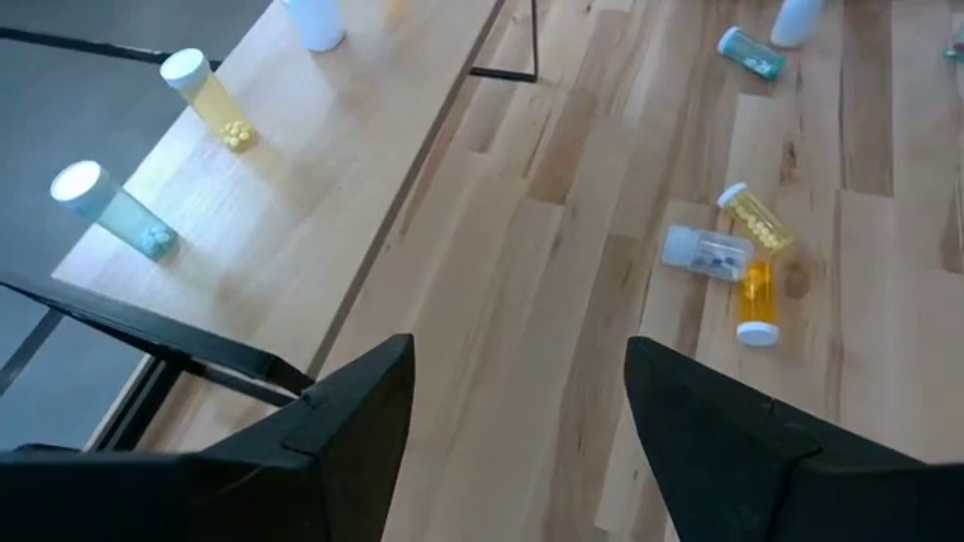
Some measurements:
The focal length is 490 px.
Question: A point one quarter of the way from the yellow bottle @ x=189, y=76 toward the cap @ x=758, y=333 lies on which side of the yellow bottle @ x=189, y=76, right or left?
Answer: Right.

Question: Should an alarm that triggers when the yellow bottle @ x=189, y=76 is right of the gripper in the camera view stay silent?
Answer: Yes.

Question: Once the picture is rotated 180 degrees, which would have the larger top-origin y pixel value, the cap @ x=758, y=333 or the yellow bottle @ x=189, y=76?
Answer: The yellow bottle.

